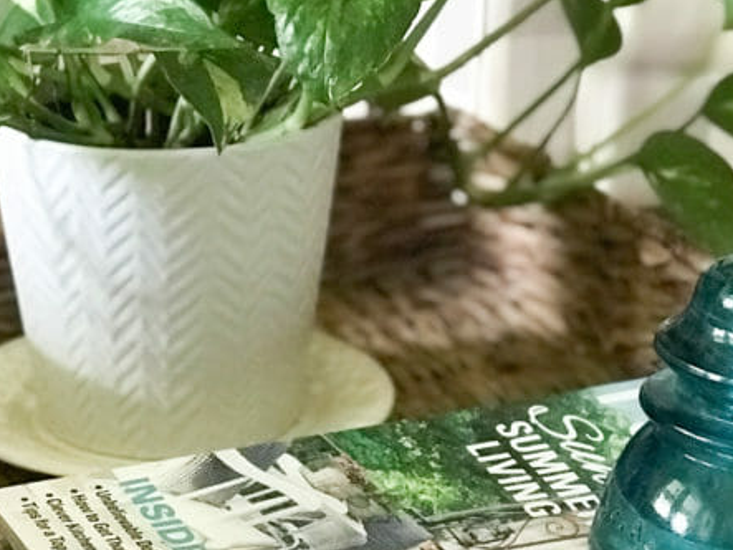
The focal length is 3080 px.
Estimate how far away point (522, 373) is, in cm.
130.0
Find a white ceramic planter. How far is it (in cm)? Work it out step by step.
Pixel: (167, 284)
Opposite edges: (32, 350), (330, 204)
Size in pixels = √((330 - 32)² + (350 - 204)²) = 332 px
True size ≈ 12.2 cm
Depth = focal length × true size / size in pixels = 3080 × 12.2 / 332 = 113.2 cm
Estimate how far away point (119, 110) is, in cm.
115.5
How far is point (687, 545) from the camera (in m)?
1.021
